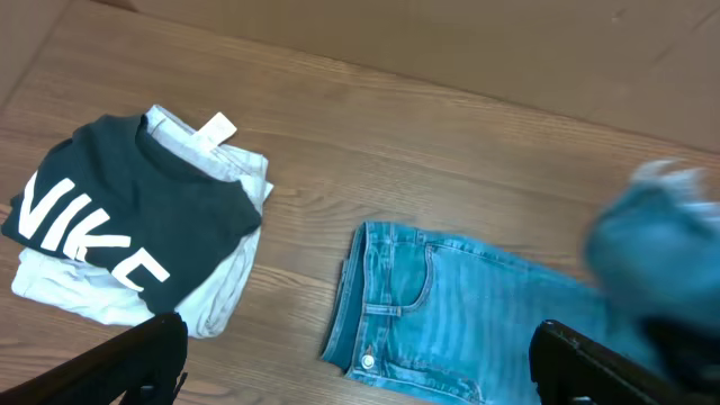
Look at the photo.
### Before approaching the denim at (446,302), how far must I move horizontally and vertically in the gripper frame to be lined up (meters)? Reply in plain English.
To line the gripper up with the denim at (446,302) in its own frame, it should move 0.114 meters right and 0.268 meters down.

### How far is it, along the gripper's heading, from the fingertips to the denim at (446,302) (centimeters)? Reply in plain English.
The denim at (446,302) lies ahead of the gripper tips, along the gripper axis, by 31.9 centimeters.

